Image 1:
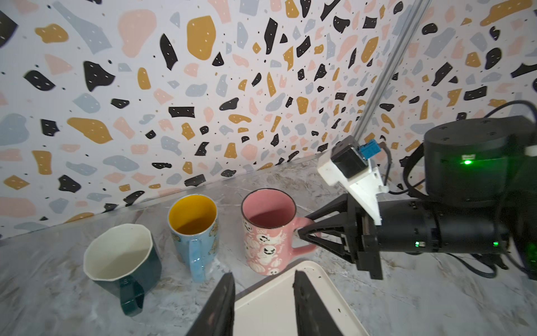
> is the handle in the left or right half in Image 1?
left
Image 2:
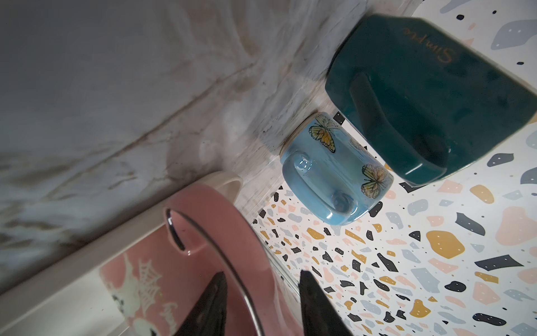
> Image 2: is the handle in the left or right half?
right
